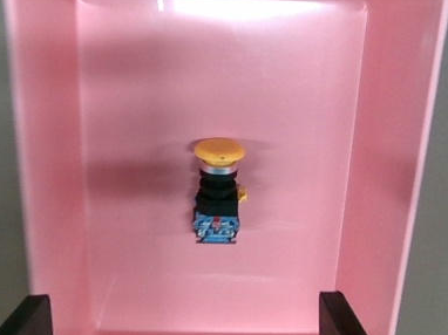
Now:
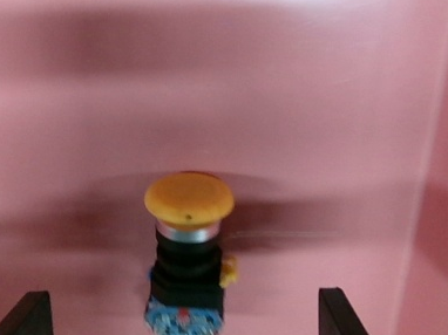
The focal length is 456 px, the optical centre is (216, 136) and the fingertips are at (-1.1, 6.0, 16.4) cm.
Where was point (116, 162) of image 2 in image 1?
[173, 131]
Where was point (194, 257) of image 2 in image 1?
[223, 183]
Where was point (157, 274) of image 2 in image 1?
[200, 196]
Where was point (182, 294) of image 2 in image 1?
[216, 207]
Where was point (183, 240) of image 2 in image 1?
[217, 173]
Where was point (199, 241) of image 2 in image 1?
[227, 174]
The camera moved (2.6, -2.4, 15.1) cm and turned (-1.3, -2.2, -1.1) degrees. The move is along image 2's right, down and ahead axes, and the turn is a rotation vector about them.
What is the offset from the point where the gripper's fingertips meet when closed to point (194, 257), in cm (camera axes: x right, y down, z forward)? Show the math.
Same point in image 1: (223, 183)
Lens distortion: small
Corrected for the turn = (223, 183) rotated by (1.3, 2.2, 1.1) degrees = (240, 173)
Shift in y = 173 - 257 = -84 px
Pixels from centre = 173 - 136 = 37 px
Depth = (focal length × move down - pixels from centre × move ahead) / shift = (456 × (-2.4) - 37 × 15.1) / (-84) = (-1094.4 - 558.7) / (-84) = -1653.1 / (-84) = 19.7 cm
Right of the camera = (x - centre x) × depth / focal length = (194 - 216) × 19.7 / 456 = -1.0 cm
Down from the camera = (y - centre y) × depth / focal length = (257 - 136) × 19.7 / 456 = 5.2 cm
Offset = (right, down, depth) - fingertips = (-1.0, 5.2, 19.7) - (-1.1, 6.0, 16.4) = (0.1, -0.8, 3.3) cm
If I closed now, would that point be between the fingertips? no
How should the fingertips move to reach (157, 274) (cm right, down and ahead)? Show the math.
Same point in image 1: (200, 196)
Lens distortion: small
Corrected for the turn = (200, 196) rotated by (1.3, 2.2, 1.1) degrees = (216, 185)
Shift in y = 185 - 274 = -89 px
Pixels from centre = 185 - 136 = 49 px
Depth = (focal length × move down - pixels from centre × move ahead) / shift = (456 × (-2.4) - 49 × 15.1) / (-89) = (-1094.4 - 739.9) / (-89) = -1834.3 / (-89) = 20.6 cm
Right of the camera = (x - centre x) × depth / focal length = (157 - 216) × 20.6 / 456 = -2.7 cm
Down from the camera = (y - centre y) × depth / focal length = (274 - 136) × 20.6 / 456 = 6.2 cm
Offset = (right, down, depth) - fingertips = (-2.7, 6.2, 20.6) - (-1.1, 6.0, 16.4) = (-1.6, 0.2, 4.2) cm
If I closed now, would that point be between the fingertips? no
